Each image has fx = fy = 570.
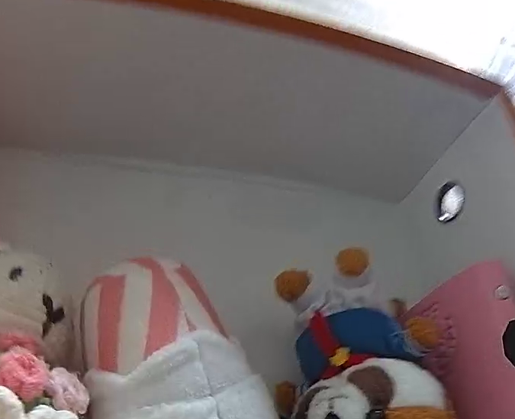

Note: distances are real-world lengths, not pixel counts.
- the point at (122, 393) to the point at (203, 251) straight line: 11.5 cm
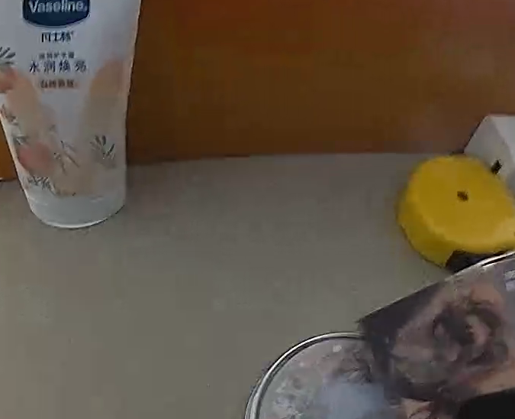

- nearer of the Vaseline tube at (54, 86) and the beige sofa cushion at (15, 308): the Vaseline tube
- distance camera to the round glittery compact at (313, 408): 18.0 cm
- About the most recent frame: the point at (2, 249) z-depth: 21.3 cm
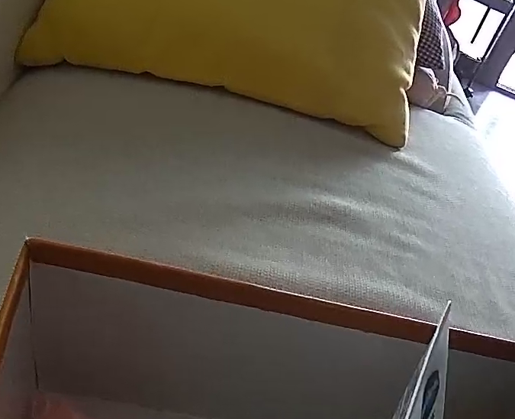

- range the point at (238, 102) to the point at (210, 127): 6.4 cm
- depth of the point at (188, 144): 48.5 cm
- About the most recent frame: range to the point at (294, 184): 47.9 cm
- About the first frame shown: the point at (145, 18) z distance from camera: 22.1 cm
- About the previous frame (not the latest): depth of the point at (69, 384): 18.4 cm
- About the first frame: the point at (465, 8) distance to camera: 181.5 cm
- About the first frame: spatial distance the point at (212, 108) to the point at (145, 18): 6.0 cm
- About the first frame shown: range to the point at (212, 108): 26.6 cm
